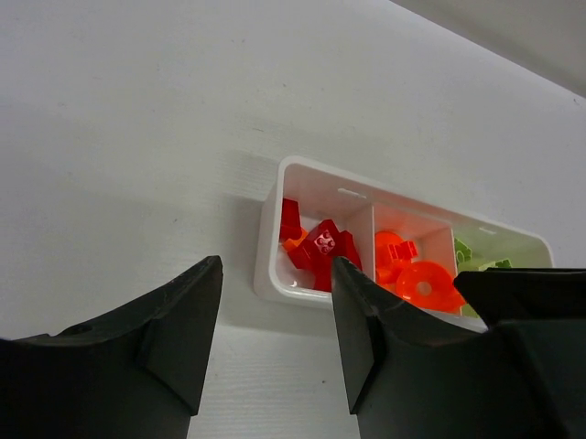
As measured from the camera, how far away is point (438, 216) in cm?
30.6

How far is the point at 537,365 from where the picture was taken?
3.2cm

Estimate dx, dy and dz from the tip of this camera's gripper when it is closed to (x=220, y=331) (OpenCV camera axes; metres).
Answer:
(-0.046, 0.058, 0.099)

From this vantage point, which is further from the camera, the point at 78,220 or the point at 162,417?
the point at 78,220

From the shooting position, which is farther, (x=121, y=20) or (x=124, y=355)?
(x=121, y=20)

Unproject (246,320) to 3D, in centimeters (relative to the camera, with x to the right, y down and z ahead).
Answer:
(-3.5, 6.9, 25.9)

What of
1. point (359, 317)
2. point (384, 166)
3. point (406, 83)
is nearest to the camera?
point (359, 317)

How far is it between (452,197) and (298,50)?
234 mm

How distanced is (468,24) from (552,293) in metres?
0.517

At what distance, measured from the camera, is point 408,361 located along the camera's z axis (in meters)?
0.055

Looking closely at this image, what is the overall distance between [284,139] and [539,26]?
50.0 centimetres

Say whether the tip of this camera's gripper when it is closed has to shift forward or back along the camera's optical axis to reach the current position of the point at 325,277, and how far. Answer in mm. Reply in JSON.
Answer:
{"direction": "forward", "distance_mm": 119}

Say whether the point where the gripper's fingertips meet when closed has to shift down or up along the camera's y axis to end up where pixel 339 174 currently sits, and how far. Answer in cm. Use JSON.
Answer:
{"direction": "up", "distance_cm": 5.3}

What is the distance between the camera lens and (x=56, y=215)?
23.0cm

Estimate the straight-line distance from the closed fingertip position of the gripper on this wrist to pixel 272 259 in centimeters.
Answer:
6.6

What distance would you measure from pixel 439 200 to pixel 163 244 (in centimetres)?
28.8

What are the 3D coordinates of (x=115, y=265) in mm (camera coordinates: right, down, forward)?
(-118, 27, 235)

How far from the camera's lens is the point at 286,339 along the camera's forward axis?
0.873ft

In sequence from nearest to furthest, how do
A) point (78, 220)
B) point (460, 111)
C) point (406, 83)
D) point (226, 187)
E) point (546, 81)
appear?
1. point (78, 220)
2. point (226, 187)
3. point (406, 83)
4. point (460, 111)
5. point (546, 81)

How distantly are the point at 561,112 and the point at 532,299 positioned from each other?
567 millimetres

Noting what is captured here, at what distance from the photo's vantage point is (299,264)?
0.275 meters

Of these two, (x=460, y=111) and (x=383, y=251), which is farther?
(x=460, y=111)

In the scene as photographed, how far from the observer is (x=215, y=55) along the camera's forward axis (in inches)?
12.99

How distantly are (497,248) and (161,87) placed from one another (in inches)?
13.77

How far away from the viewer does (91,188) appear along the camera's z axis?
0.245 metres

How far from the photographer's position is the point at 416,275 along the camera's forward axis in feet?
1.013

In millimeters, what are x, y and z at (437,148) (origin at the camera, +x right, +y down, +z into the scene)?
(167, -90, 420)
